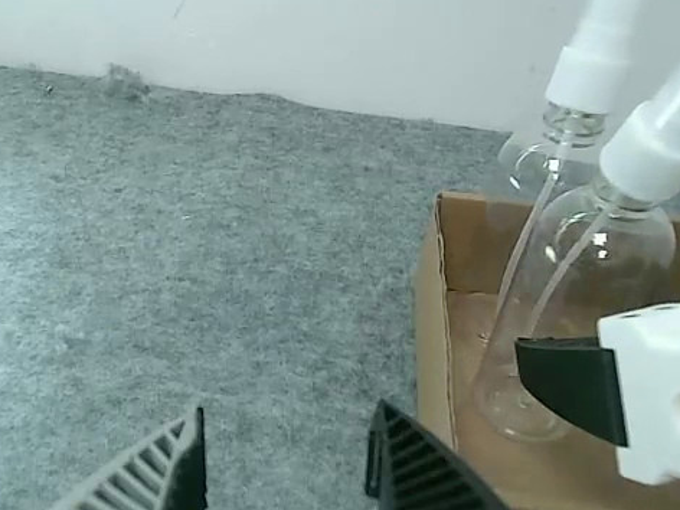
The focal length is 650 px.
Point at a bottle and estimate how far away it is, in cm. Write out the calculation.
Position in the image: (597, 257)
Edge pixels: (552, 203), (670, 261)
Apparent size = √((670 − 552)² + (261 − 203)²) = 131 px
Real size ≈ 3.9 cm
Distance from the camera = focal length × real size / apparent size = 650 × 3.9 / 131 = 19.4 cm
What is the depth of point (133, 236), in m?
0.338
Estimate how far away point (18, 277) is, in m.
0.312
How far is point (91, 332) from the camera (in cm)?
28.8
